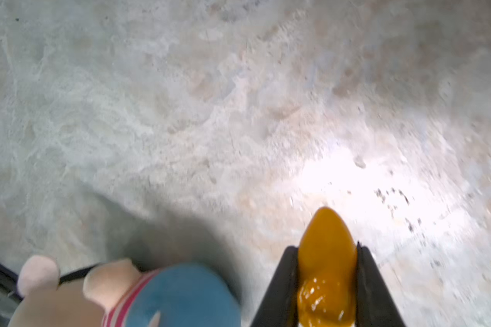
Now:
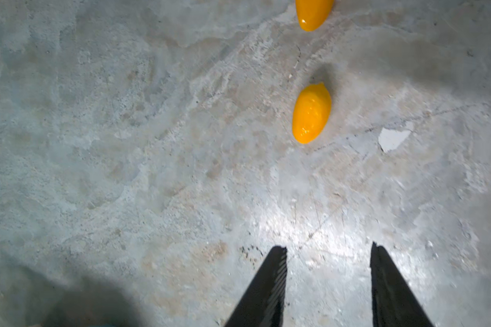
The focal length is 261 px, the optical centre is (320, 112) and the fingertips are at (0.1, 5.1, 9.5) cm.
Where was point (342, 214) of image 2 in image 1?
out of view
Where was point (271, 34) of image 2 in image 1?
out of view
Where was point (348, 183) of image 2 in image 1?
out of view
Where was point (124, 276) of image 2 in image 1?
[215, 213]
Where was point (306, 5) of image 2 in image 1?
out of view
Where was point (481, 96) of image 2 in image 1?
out of view
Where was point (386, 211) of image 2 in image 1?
out of view
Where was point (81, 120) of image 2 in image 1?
[154, 16]
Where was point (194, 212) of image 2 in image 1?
[311, 141]
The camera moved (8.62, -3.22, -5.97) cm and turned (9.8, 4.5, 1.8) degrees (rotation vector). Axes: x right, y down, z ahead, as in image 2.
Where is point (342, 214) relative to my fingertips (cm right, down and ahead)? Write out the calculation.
Same point in image 1: out of view, so can't triangulate
Depth by eye: about 18.6 cm
Right of the camera: about 1.5 cm
Down from the camera: about 6.8 cm
Offset = (right, down, depth) - fingertips = (1.5, 6.8, 18.6) - (0.1, 5.1, 9.5) = (1.4, 1.7, 9.1) cm
Between the fingers? no
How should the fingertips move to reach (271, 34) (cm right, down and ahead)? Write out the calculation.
Same point in image 1: out of view, so can't triangulate
Depth by eye: about 18.2 cm
Right of the camera: about -3.5 cm
Down from the camera: about -5.1 cm
Offset = (right, down, depth) - fingertips = (-3.5, -5.1, 18.2) - (0.1, 5.1, 9.5) = (-3.6, -10.2, 8.7) cm
Between the fingers? no
